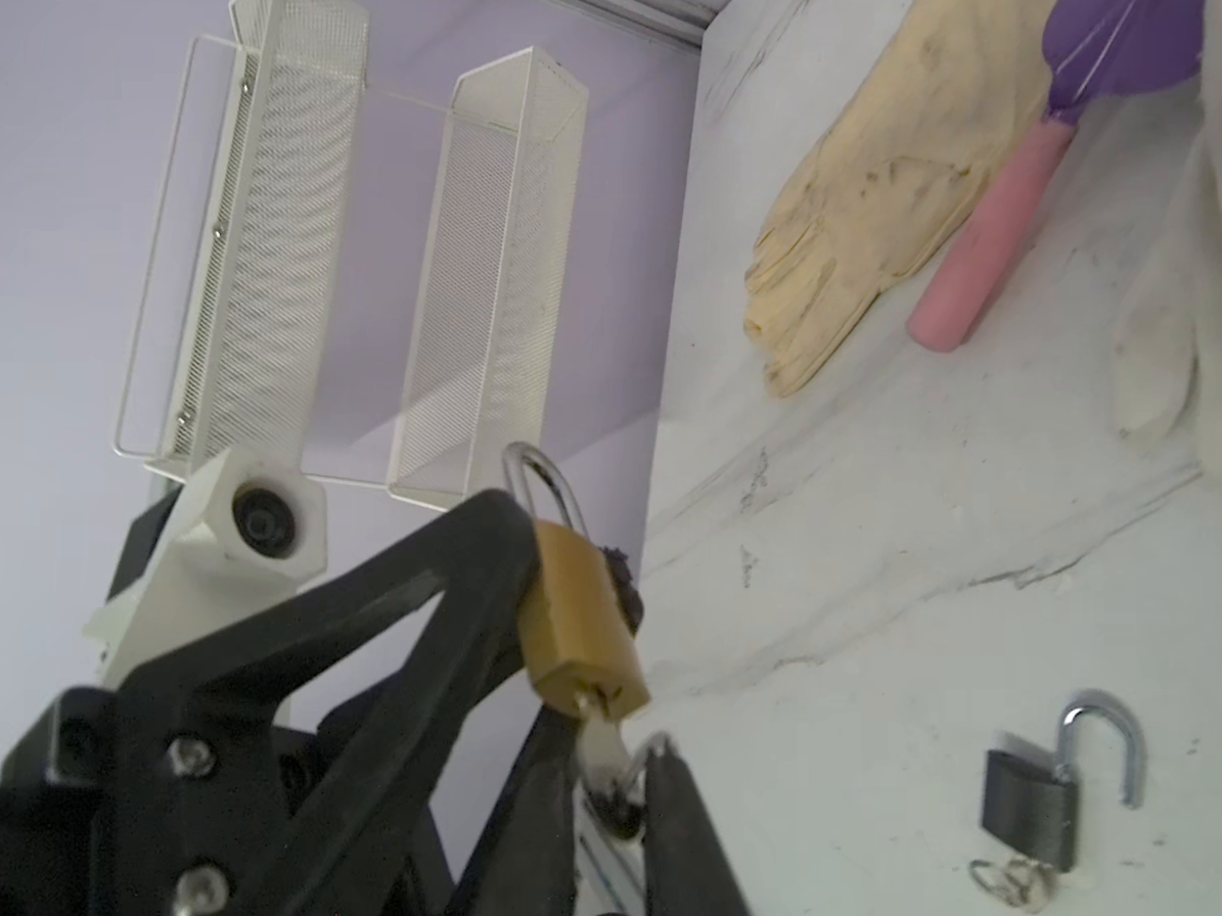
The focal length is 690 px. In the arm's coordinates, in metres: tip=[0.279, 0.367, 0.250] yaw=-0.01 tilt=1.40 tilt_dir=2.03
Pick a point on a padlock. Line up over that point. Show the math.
Padlock: pixel (582, 659)
Spot straight below the gripper: (622, 794)
Offset right in the image ≈ 0.005 m, ignoring height (the point only appears left of the landing spot because of the viewpoint)
Offset up in the image ≈ 0.015 m
Image right, in the arm's axes = (cos(yaw), sin(yaw)) = (cos(-0.01), sin(-0.01)) = (1.000, -0.010)
Image up, in the arm's axes = (-sin(yaw), cos(yaw)) = (0.010, 1.000)
Move = offset right × image right + offset up × image up = 0.005 × (1.000, -0.010) + 0.015 × (0.010, 1.000) = (0.005, 0.015) m
Goal = tip + move = (0.279, 0.367) + (0.005, 0.015) = (0.284, 0.382) m
Length of the move = √(0.005² + 0.015²) = 0.016 m
Lined up before the move (within 0.02 m)? 0.016 < 0.02, so yes
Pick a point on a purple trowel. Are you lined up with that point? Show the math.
Purple trowel: pixel (1127, 20)
Spot straight below the gripper: (622, 794)
Offset right in the image ≈ 0.047 m
Offset up in the image ≈ 0.236 m
Image right, in the arm's axes = (cos(yaw), sin(yaw)) = (cos(-0.01), sin(-0.01)) = (1.000, -0.010)
Image up, in the arm's axes = (-sin(yaw), cos(yaw)) = (0.010, 1.000)
Move = offset right × image right + offset up × image up = 0.047 × (1.000, -0.010) + 0.236 × (0.010, 1.000) = (0.049, 0.236) m
Goal = tip + move = (0.279, 0.367) + (0.049, 0.236) = (0.328, 0.603) m
Length of the move = √(0.049² + 0.236²) = 0.241 m
Lined up (within 0.02 m)? 0.241 ≥ 0.02, so no
